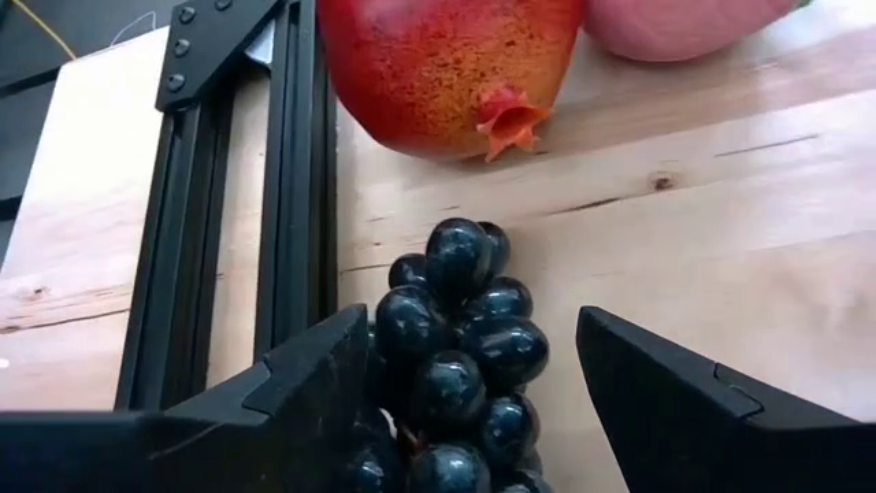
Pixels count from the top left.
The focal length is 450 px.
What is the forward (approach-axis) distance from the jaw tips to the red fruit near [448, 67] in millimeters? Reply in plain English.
For the fingertips to be even with the red fruit near [448, 67], the arm must advance 27 mm.
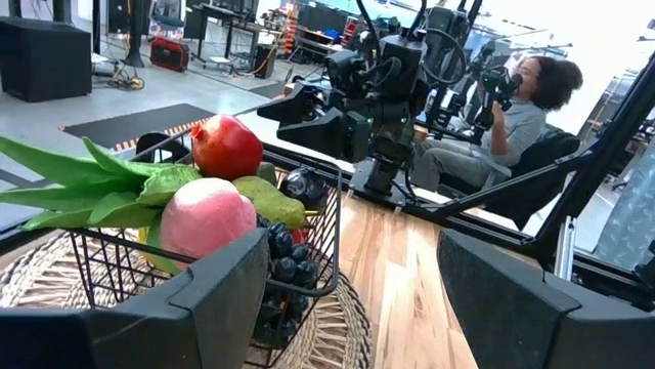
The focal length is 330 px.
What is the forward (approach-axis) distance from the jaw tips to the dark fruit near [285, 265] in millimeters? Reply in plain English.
For the fingertips to be even with the dark fruit near [285, 265], the arm must advance 134 mm.
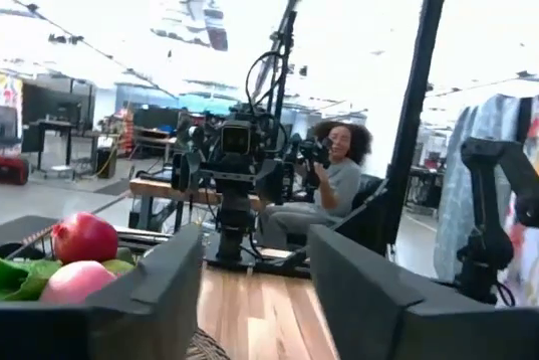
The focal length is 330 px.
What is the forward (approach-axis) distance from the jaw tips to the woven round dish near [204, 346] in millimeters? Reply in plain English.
For the fingertips to be even with the woven round dish near [204, 346], the arm must advance 264 mm.
